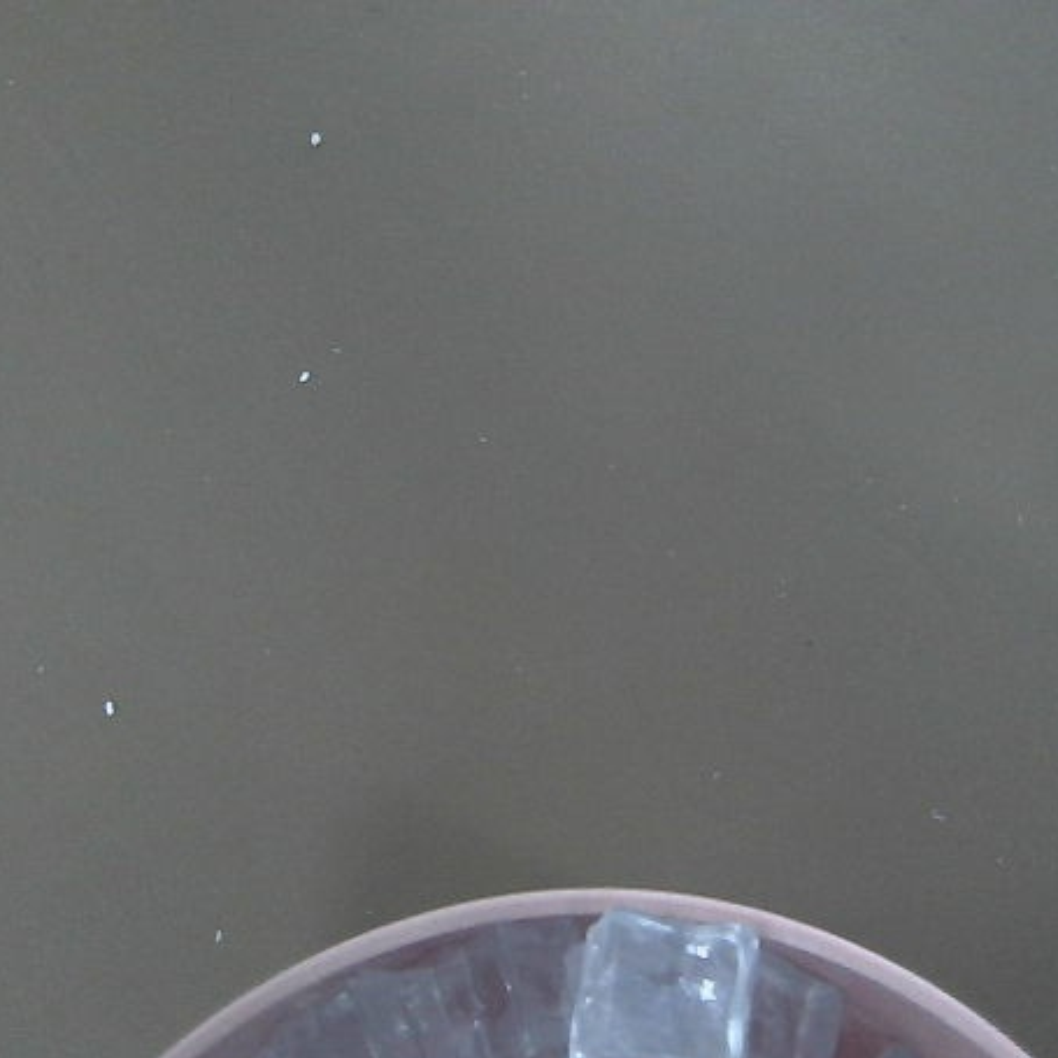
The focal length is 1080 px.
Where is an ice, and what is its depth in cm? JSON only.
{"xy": [661, 1010], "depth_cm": 18.5}
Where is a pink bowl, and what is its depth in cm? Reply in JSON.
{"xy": [889, 1001], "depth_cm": 17.9}
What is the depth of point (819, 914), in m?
0.257
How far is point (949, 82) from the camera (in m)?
0.289
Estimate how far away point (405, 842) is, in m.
0.258
